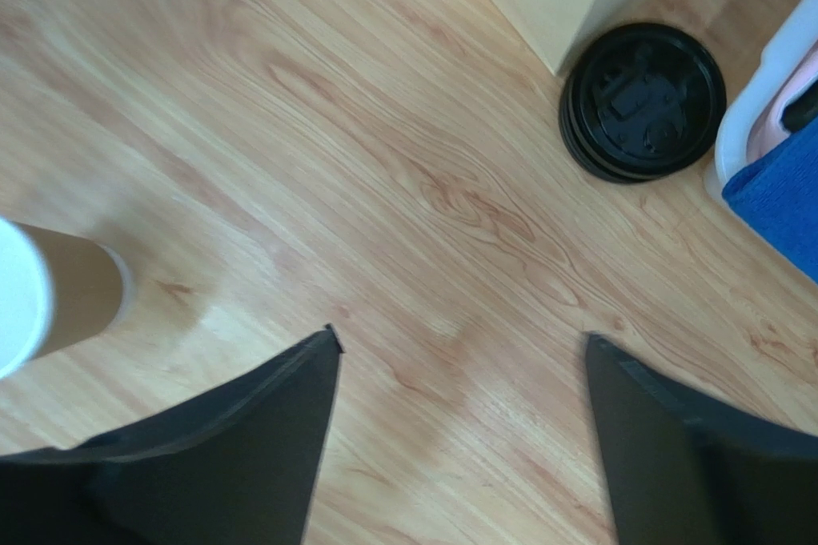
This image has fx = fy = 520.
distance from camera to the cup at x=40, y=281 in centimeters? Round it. 24
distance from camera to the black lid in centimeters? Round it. 31
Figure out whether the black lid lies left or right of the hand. right
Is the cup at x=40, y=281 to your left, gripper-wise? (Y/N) Y
